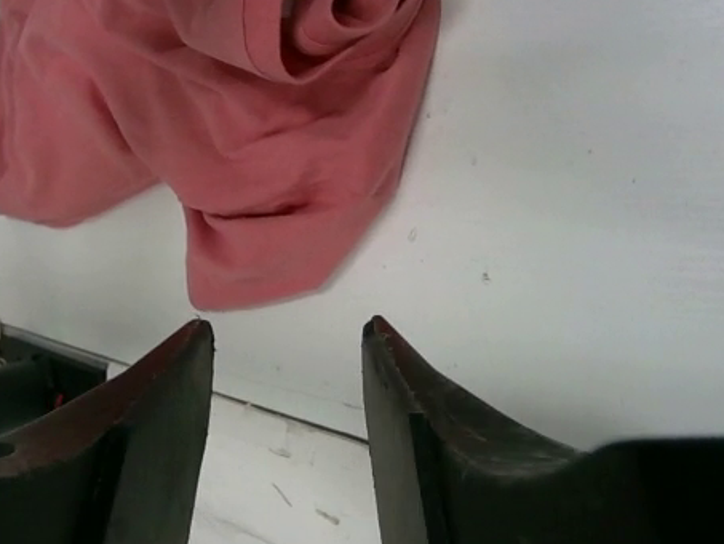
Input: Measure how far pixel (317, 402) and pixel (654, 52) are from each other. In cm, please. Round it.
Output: About 25 centimetres, straight-line.
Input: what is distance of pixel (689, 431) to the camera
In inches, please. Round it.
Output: Its depth is about 10 inches.
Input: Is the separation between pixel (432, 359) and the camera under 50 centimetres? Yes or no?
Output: Yes
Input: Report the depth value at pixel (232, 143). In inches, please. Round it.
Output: It's roughly 13 inches from the lens.
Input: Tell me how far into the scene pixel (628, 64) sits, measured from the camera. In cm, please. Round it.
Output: That's 26 centimetres.
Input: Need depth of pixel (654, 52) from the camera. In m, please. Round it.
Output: Close to 0.25 metres.
